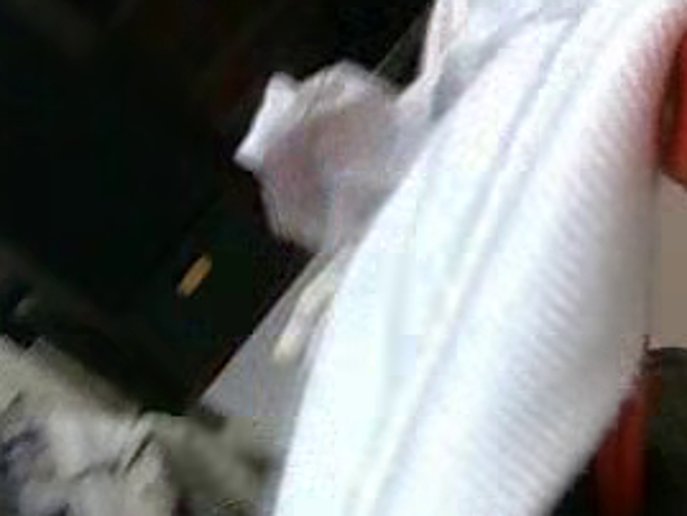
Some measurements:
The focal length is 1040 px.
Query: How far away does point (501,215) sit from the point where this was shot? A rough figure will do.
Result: 0.06 meters
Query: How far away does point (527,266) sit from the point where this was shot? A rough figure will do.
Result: 0.06 meters
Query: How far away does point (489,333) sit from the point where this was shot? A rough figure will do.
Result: 0.06 meters
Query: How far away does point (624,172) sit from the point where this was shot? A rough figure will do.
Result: 0.06 meters
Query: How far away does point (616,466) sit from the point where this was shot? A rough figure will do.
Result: 0.07 meters
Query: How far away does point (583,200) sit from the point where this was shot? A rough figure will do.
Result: 0.06 meters
